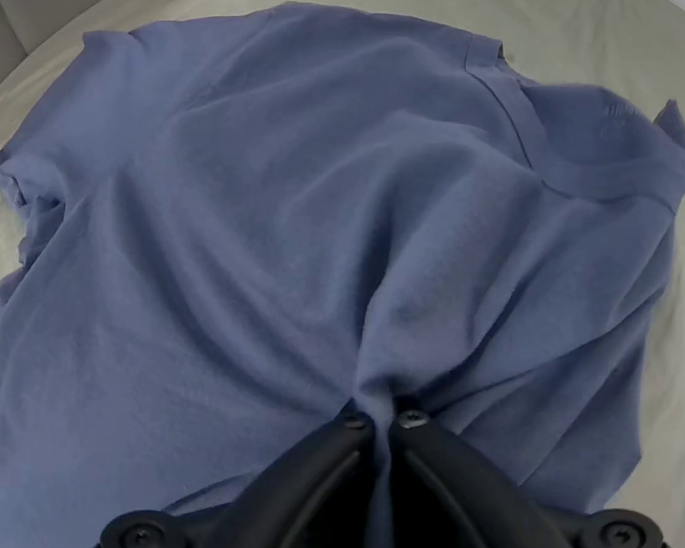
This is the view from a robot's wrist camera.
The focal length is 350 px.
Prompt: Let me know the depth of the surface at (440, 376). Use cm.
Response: Somewhere near 10.5 centimeters.

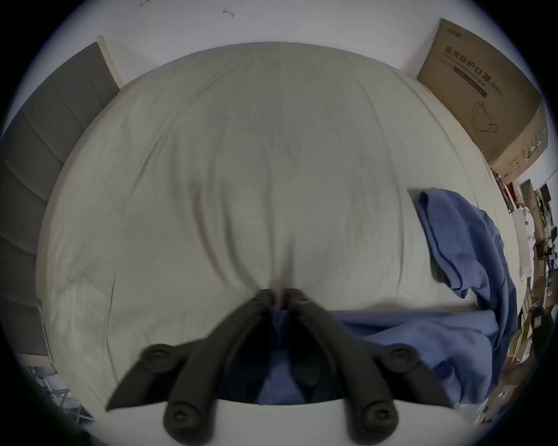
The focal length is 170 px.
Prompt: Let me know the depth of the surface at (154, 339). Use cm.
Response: Somewhere near 8.0 centimeters.

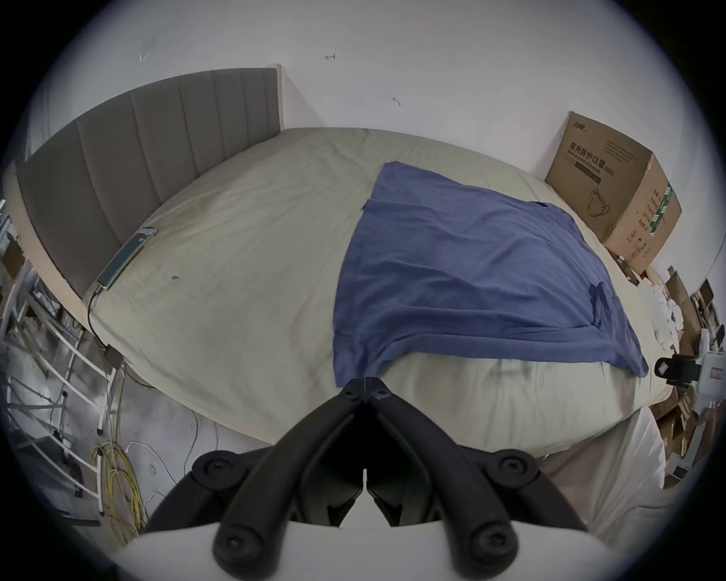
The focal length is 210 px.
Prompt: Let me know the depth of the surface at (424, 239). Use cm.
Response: Somewhere near 30.1 centimeters.

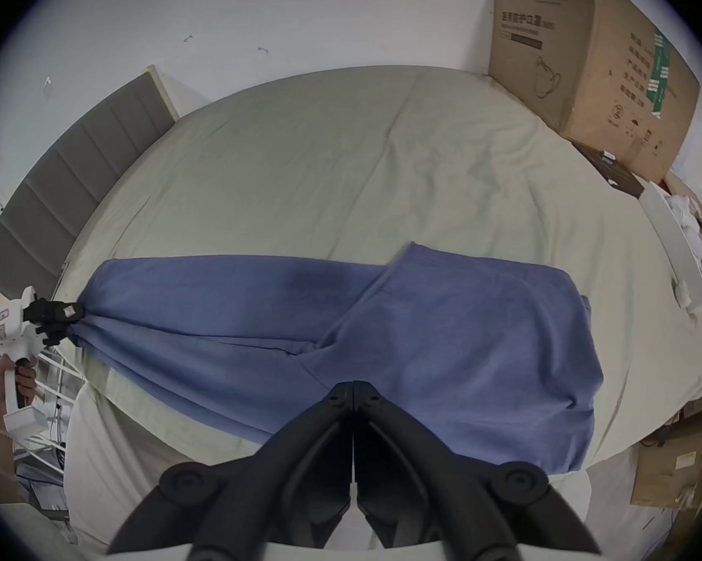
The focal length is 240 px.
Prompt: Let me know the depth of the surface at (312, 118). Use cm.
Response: Somewhere near 41.0 centimeters.

